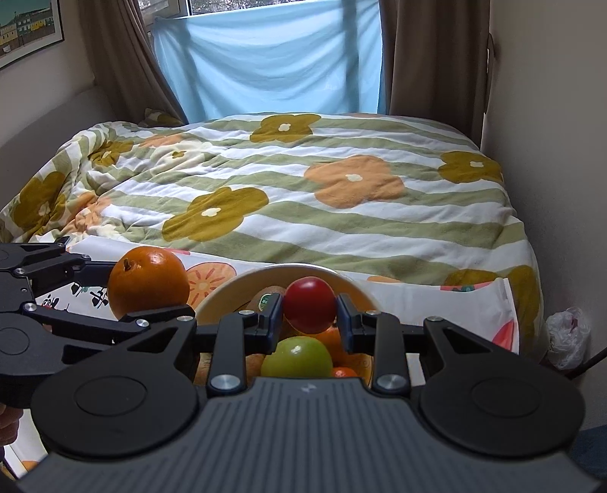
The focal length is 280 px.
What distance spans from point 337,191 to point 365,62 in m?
0.925

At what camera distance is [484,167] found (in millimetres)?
766

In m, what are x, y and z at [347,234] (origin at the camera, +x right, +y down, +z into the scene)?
(0.093, 0.003, 0.642)

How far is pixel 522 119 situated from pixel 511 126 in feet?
0.290

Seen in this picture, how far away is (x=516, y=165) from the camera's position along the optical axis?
82.5 centimetres

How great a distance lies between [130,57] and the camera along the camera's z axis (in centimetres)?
118.9

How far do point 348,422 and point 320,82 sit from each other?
5.046ft

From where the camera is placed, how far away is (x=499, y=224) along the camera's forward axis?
57.0 cm

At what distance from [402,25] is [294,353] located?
1285 millimetres

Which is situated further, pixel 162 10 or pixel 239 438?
pixel 162 10

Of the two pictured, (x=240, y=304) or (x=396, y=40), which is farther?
(x=396, y=40)

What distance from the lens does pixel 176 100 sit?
4.811ft

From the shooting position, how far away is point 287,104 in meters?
1.437

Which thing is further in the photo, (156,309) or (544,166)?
(544,166)

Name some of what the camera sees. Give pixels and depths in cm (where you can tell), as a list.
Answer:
- green fruit [296,357]: 18.5 cm
- quilt [303,197]: 73.9 cm
- cream bowl [224,294]: 28.3 cm
- red tomato [310,309]: 13.3 cm
- brown kiwi [265,298]

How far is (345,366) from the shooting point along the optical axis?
21.1cm

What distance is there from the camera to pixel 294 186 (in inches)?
30.97

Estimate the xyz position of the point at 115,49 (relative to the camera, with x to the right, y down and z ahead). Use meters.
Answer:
(-1.156, -1.109, 1.134)
